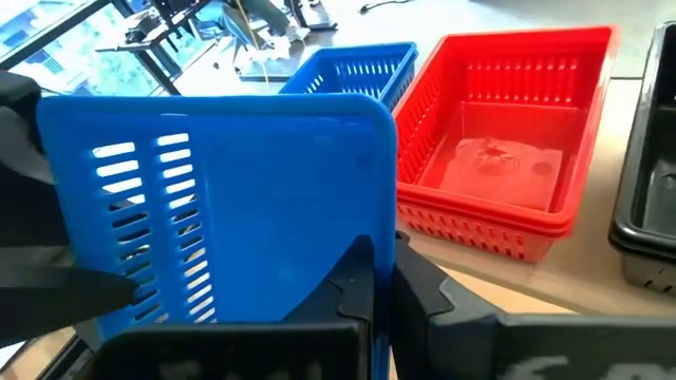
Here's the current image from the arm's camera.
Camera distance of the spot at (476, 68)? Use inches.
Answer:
11 inches
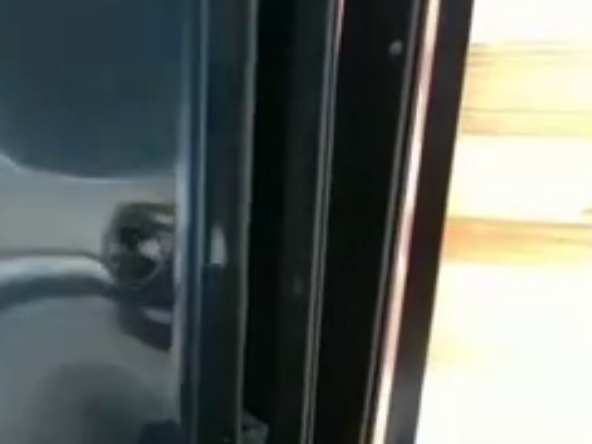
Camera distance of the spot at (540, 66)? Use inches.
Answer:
12 inches
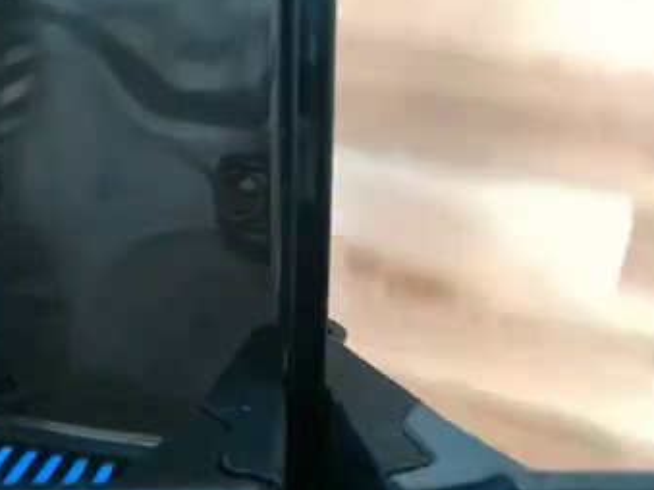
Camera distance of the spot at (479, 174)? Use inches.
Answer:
11 inches
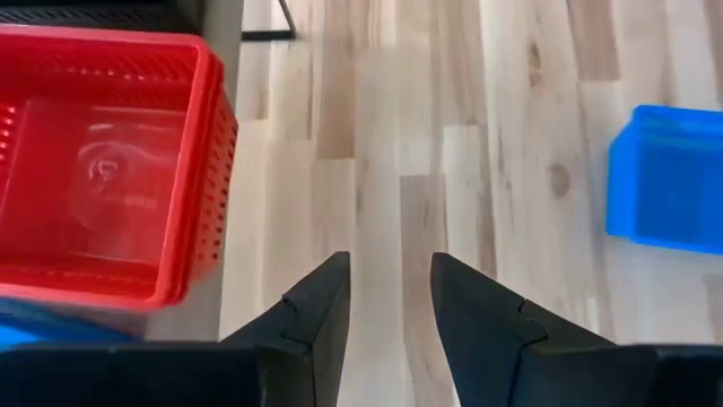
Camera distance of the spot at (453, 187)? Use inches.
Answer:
14 inches
